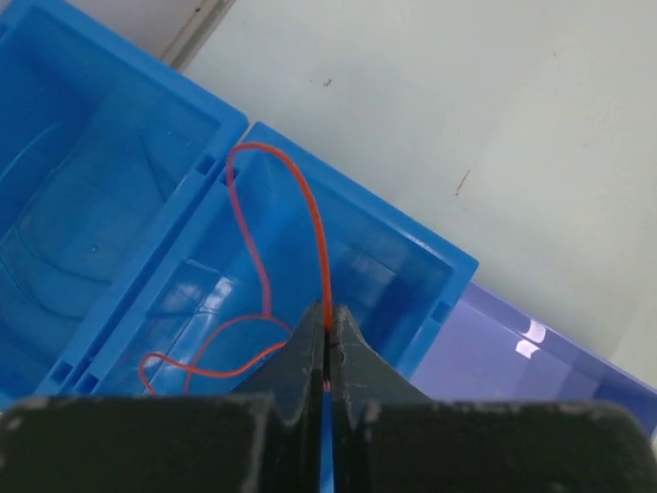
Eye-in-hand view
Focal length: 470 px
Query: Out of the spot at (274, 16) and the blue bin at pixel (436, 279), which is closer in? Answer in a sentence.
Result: Comparing how far the spot at (274, 16) and the blue bin at pixel (436, 279) are from the camera, the nearer is the blue bin at pixel (436, 279).
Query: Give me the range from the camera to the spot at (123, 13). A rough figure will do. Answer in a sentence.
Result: The estimated depth of the spot at (123, 13) from the camera is 0.35 metres.
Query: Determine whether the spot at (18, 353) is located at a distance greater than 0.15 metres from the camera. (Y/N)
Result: Y
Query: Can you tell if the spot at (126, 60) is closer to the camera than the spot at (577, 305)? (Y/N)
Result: Y
